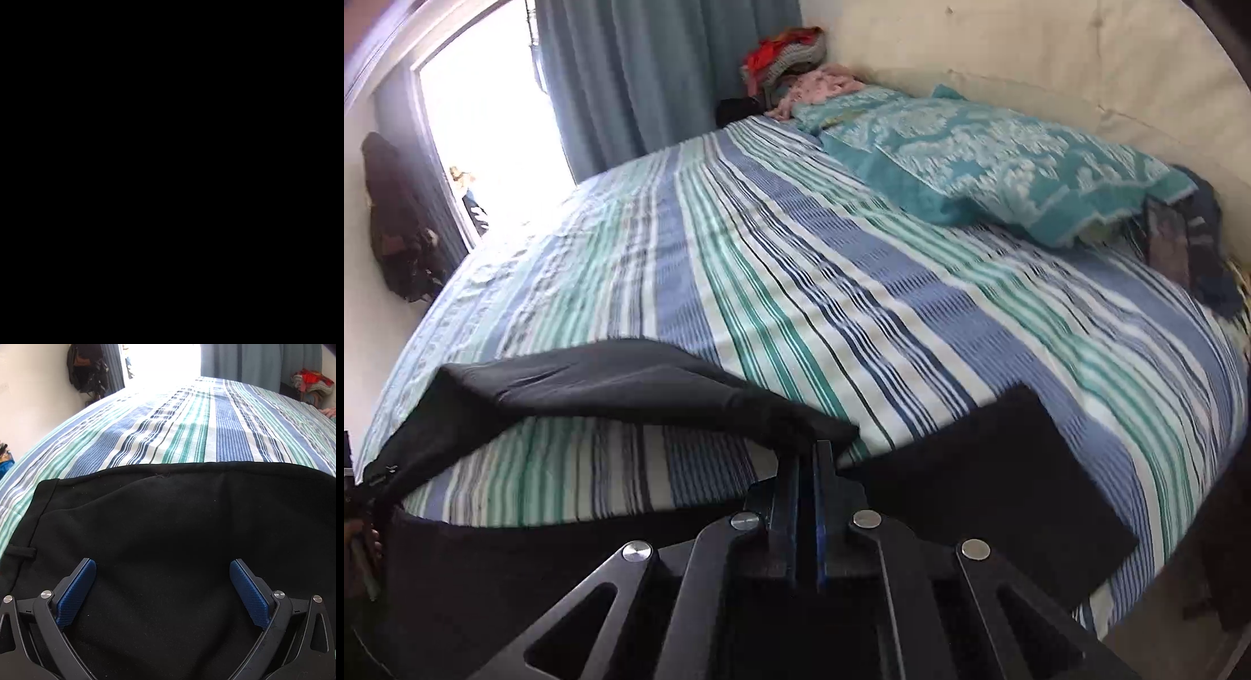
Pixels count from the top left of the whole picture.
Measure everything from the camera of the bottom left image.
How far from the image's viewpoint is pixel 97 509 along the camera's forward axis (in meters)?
0.13

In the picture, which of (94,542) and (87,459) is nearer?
(94,542)

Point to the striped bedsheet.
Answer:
(189, 429)

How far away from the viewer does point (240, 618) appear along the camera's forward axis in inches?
3.06

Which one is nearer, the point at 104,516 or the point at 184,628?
the point at 184,628

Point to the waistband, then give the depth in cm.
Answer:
(42, 509), 13.5 cm

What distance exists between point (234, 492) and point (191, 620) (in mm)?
108

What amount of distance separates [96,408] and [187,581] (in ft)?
1.88

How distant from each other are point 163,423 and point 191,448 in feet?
0.35

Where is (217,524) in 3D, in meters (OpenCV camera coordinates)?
(0.038, 0.009, 0.116)

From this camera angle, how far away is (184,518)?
0.388ft

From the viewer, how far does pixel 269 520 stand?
11.5 cm

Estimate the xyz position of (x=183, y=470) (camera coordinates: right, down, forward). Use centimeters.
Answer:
(1.6, -4.1, 15.4)

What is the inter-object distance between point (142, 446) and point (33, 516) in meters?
0.17

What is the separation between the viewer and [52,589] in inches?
3.42

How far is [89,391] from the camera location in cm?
144.8

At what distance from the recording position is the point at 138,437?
0.759 ft

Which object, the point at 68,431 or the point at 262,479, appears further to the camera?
the point at 68,431

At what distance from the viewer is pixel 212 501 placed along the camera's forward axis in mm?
127
